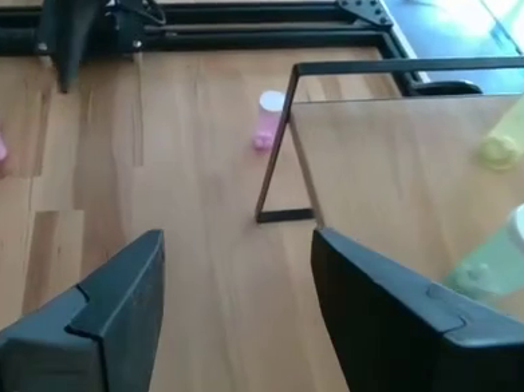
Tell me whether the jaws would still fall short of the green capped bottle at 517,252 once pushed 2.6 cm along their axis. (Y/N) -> Y
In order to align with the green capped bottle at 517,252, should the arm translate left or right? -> The answer is right.
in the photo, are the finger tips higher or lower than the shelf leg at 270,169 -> The finger tips are lower in the photo.
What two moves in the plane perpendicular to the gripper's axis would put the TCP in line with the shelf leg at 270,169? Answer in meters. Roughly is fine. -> The in-plane displacement from the gripper axis to the shelf leg at 270,169 amounts to 0.04 m right and 0.06 m down.
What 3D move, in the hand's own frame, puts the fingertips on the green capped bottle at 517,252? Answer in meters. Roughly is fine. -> In the gripper's frame, the offset from the fingertips to the green capped bottle at 517,252 is 0.12 m right, 0.04 m down and 0.06 m forward.
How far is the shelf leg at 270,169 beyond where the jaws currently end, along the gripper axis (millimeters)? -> Approximately 228 mm.
